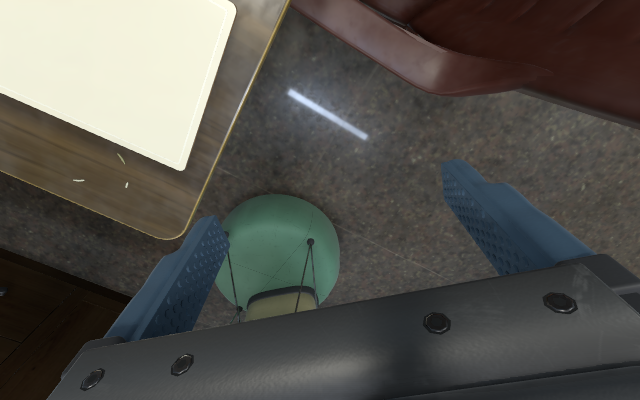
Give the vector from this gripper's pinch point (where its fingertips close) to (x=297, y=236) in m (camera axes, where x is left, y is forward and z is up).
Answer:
(0.085, 0.961, -0.129)

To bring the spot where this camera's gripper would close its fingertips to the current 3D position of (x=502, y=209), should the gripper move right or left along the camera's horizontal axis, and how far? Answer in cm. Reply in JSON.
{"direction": "right", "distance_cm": 5.5}

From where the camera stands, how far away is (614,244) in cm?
137.5

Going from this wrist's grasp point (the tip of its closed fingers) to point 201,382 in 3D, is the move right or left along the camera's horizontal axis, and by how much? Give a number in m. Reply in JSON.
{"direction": "left", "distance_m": 0.026}

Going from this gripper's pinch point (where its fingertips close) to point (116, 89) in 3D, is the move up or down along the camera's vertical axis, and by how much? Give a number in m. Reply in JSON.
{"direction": "up", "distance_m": 0.135}

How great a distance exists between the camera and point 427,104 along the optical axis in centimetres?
110.2

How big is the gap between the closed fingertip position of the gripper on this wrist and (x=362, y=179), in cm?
110.6

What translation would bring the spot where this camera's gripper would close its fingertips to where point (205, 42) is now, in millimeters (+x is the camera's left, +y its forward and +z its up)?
(131, 189, 178)

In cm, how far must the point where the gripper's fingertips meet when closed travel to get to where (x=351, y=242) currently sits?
125.9

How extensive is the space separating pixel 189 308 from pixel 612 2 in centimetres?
54.1

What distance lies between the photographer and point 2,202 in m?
1.315

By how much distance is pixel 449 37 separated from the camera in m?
0.533

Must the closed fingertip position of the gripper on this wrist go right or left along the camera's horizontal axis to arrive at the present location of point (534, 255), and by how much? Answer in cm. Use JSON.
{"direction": "right", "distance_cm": 5.2}

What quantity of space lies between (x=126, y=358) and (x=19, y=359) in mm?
1607

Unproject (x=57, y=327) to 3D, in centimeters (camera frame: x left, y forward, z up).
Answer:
(109.3, 128.0, -53.1)

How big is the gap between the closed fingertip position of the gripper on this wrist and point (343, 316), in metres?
0.093

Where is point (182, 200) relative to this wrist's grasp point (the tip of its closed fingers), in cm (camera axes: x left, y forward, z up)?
(20.2, 29.0, 0.3)

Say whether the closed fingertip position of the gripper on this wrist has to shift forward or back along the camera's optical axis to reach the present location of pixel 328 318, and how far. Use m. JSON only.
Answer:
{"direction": "back", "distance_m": 0.090}

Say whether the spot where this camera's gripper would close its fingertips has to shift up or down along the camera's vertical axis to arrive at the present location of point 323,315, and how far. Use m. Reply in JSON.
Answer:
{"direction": "down", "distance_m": 0.021}

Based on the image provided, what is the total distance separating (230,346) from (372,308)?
0.098 feet
